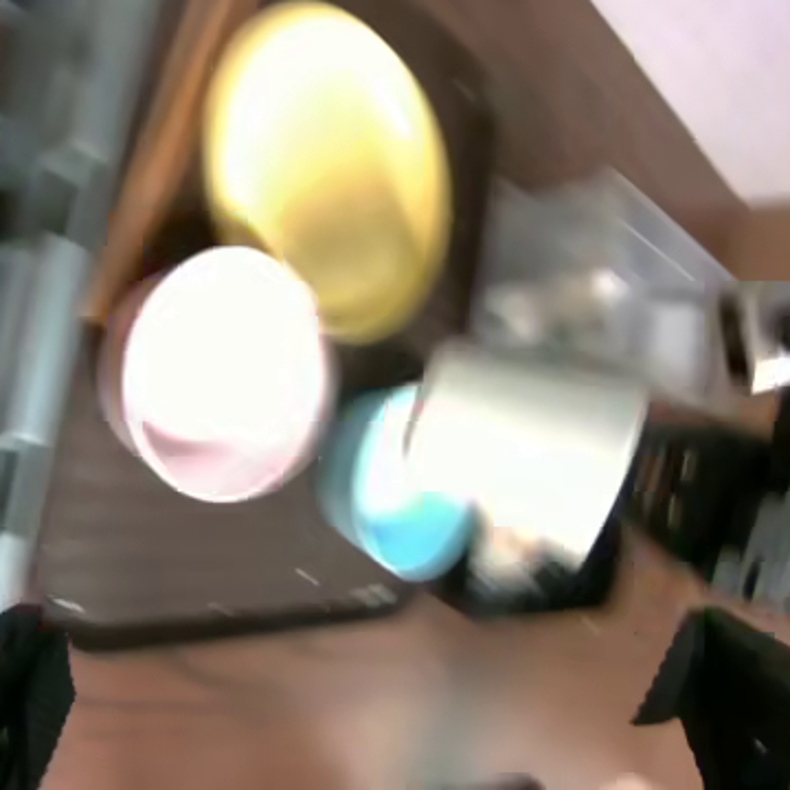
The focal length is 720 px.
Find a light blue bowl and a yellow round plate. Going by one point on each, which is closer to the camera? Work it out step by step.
Light blue bowl: at (409, 525), depth ≈ 49.4 cm
Yellow round plate: at (325, 172), depth ≈ 43.2 cm
Comparison: 43.2 < 49.4
Closer to the camera: yellow round plate
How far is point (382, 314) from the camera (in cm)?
45.4
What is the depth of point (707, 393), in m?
0.71
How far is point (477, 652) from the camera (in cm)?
60.7
